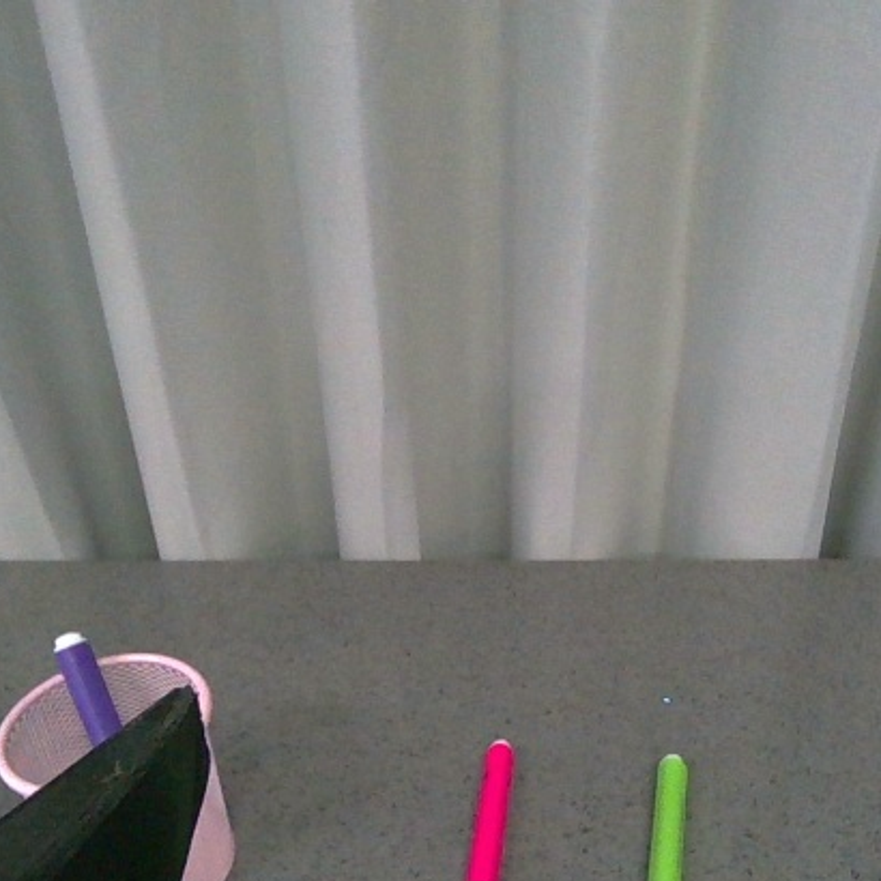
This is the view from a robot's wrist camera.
TCP approach offset of the pink cup near (207, 856): 0.189 m
L/R of the pink cup near (207, 856) w.r.t. gripper: Left
shift to point the fingers at the pink pen near (484, 854): 0.003 m left, 0.276 m down
the pink pen near (484, 854) ahead of fingertips along the gripper's axis: 0.203 m
